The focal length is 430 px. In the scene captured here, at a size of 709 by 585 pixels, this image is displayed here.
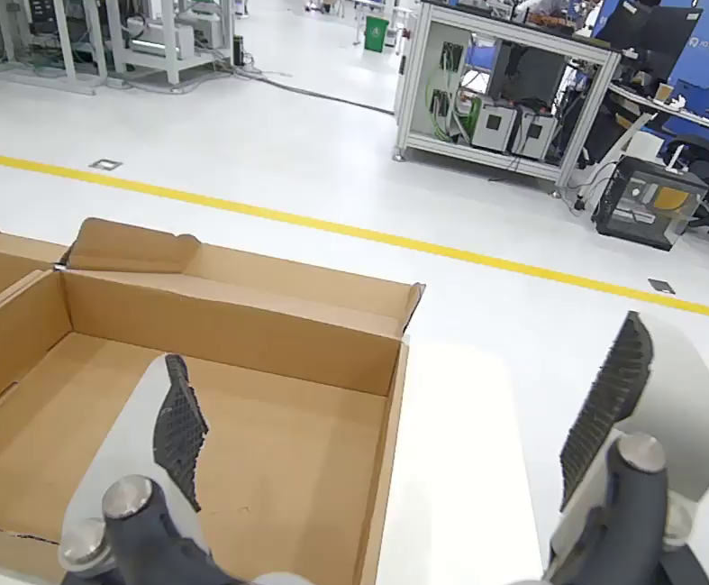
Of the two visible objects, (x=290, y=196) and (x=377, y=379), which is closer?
(x=377, y=379)

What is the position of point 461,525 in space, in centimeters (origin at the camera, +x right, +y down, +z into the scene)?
(7.7, 17.5, 30.5)

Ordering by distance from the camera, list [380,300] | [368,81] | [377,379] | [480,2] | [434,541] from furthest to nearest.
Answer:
[368,81]
[480,2]
[380,300]
[377,379]
[434,541]

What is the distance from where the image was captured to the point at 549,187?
3.04 meters

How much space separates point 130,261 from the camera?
516mm

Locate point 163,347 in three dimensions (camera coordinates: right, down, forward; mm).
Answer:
(-179, 52, 429)

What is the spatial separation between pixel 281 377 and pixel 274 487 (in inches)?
4.42

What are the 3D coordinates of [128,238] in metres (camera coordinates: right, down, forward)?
(-0.246, -0.057, 0.511)

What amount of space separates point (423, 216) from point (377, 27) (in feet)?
16.26

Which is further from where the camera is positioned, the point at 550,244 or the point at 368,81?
the point at 368,81

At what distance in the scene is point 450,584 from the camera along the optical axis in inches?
10.71

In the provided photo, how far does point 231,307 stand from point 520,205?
2.64 metres

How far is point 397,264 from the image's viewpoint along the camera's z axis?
1960 mm

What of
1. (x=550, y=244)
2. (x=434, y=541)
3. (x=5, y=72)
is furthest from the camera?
(x=5, y=72)

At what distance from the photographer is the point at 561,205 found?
277.6 cm

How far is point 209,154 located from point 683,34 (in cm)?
266.5

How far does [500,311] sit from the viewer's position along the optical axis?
176.1 cm

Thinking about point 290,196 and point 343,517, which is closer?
point 343,517

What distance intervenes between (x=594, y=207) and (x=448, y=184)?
102.0cm

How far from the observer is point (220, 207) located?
7.191 ft

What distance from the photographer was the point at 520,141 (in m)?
2.85

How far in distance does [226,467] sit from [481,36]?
3.33 meters

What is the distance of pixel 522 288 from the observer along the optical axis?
190.8 cm
